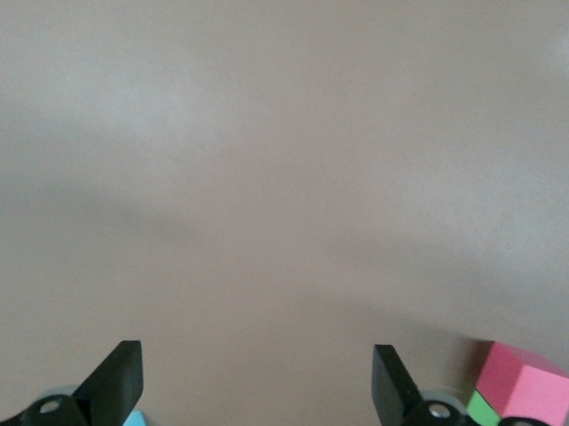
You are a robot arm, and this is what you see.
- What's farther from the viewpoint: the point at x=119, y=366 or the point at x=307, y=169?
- The point at x=307, y=169.
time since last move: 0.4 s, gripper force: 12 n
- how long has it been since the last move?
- it's been 0.4 s since the last move.
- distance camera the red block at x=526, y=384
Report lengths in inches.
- 14.7 inches.
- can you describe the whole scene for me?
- most of the view is a plain greyish-beige surface with soft patches of light and shadow. two black gripper fingers stick in from the bottom edge, one on the left and one on the right. a pink block and part of a green object sit by the right finger, and a bit of something light blue shows by the left one.
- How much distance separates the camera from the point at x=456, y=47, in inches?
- 16.4 inches.
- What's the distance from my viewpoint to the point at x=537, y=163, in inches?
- 16.7 inches.
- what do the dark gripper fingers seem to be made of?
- they look like black plastic or dark-coated metal.
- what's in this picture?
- two black gripper fingers poke in at the bottom of a mostly empty, pale surface, with a pink block and bits of something green and something blue near them.
